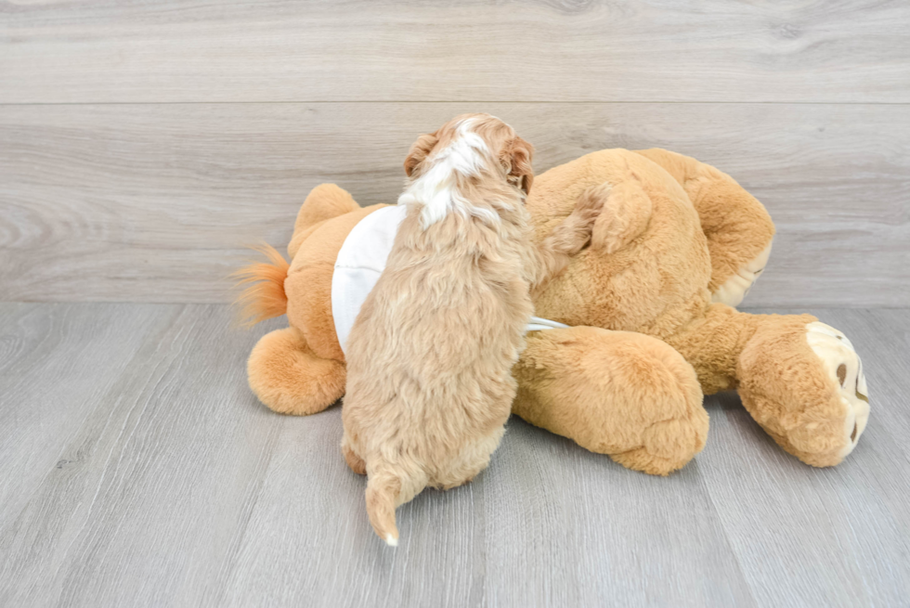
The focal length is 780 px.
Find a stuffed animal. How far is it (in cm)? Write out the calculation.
Pixel: (605, 312)
Edge pixels: (243, 275), (851, 349)
Apparent size = sqrt((851 - 243)^2 + (349 - 275)^2) = 612 px
Real size ≈ 47.0 cm
Distance from the camera = focal length * real size / apparent size = 780 * 47.0 / 612 = 59.9 cm
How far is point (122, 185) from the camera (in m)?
0.759
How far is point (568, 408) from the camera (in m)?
0.575
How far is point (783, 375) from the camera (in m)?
0.561
